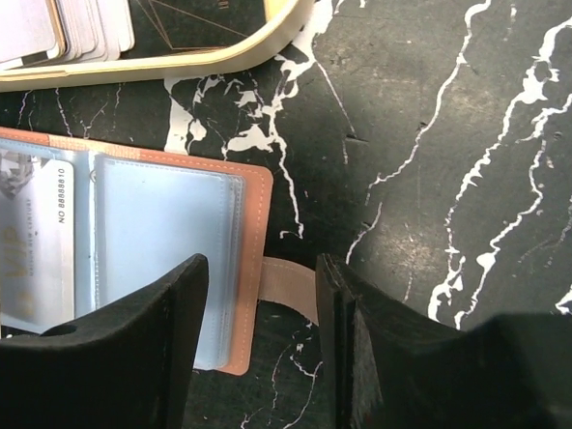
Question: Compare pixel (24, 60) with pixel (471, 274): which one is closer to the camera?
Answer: pixel (24, 60)

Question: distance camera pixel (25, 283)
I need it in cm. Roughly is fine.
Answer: 18

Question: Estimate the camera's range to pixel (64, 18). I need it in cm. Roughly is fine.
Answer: 13

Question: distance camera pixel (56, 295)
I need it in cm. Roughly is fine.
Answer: 18

